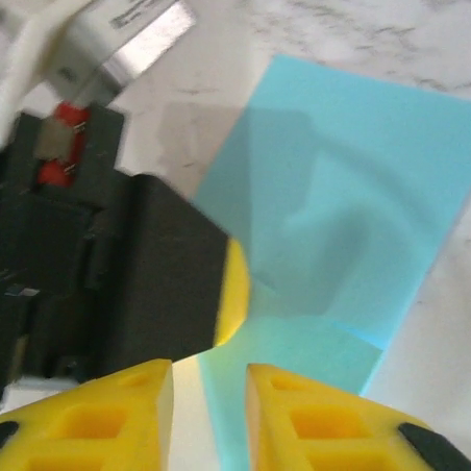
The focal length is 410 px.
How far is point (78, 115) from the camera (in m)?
0.093
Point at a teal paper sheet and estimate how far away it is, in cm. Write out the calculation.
Position in the image: (341, 178)
Edges: (211, 419), (392, 83)
Size in pixels = sqrt((392 - 211)^2 + (419 - 83)^2) = 382 px
Actual size ≈ 15.6 cm
Depth = focal length * actual size / size in pixels = 410 * 15.6 / 382 = 16.7 cm
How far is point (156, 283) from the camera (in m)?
0.117
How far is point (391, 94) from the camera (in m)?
0.171
